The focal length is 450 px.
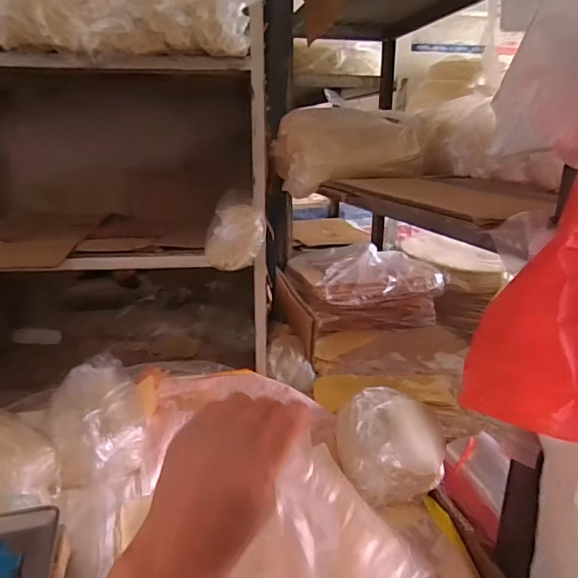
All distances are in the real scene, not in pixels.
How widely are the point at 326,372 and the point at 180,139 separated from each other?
2.486ft

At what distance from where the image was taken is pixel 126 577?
238 mm

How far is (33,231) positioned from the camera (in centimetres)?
103.2

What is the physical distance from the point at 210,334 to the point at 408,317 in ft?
2.01

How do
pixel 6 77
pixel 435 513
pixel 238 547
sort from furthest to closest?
1. pixel 6 77
2. pixel 435 513
3. pixel 238 547

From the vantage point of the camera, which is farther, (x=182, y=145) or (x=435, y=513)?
(x=182, y=145)

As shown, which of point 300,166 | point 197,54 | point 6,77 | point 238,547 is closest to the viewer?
point 238,547

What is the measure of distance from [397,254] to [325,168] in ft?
2.06

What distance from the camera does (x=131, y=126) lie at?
1239mm

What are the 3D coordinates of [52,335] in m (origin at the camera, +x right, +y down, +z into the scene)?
(-0.690, 0.135, 1.312)

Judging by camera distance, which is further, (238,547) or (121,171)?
(121,171)

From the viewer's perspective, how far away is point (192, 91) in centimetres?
119.7

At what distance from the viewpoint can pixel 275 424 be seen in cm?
25.2

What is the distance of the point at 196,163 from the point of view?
1.29m

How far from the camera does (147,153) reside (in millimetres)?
1276

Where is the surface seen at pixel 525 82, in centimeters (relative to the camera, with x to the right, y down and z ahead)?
(17.5, -15.4, 33.4)

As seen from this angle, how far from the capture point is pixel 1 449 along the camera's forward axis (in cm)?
60.4

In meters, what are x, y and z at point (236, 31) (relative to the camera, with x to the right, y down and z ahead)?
(-0.085, -0.419, 0.732)

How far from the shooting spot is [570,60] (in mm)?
340

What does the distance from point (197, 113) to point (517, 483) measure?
1113 mm

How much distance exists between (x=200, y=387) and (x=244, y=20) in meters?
0.68

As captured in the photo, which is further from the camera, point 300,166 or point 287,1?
point 287,1

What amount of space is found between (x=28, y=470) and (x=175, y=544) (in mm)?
483
